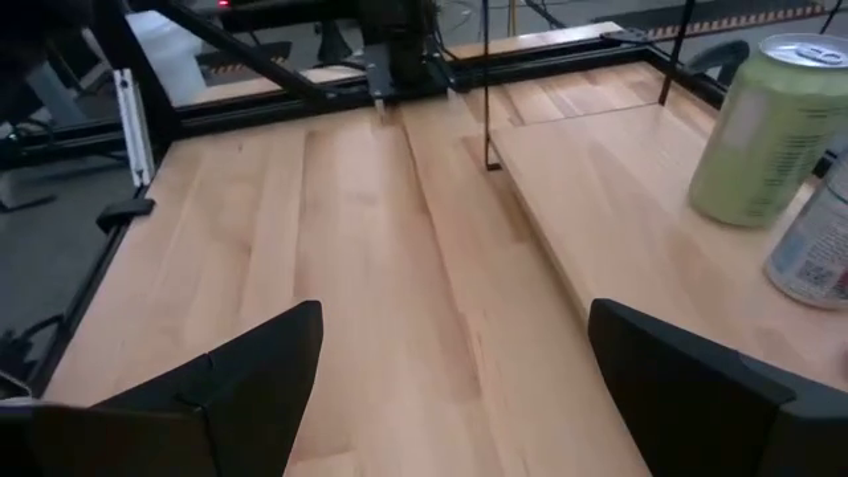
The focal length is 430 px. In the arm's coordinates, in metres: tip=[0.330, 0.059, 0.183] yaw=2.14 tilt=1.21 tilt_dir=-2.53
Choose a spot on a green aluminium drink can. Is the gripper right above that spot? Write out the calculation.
Green aluminium drink can: at (785, 110)
Spot straight below the gripper: below the image
Error right in the image: about 0.210 m
Error up in the image: about 0.182 m
Image right, in the arm's axes = (cos(yaw), sin(yaw)) = (cos(2.14), sin(2.14)) = (-0.539, 0.842)
Image up, in the arm's axes = (-sin(yaw), cos(yaw)) = (-0.842, -0.539)
Move = error right * image right + error up * image up = 0.210 * (-0.539, 0.842) + 0.182 * (-0.842, -0.539) = (-0.266, 0.079) m
Goal = tip + move = (0.330, 0.059) + (-0.266, 0.079) = (0.064, 0.138) m
Length of the move = sqrt((-0.266)^2 + 0.079^2) = 0.277 m
Lined up (within 0.02 m)? 0.277 >= 0.02, so no
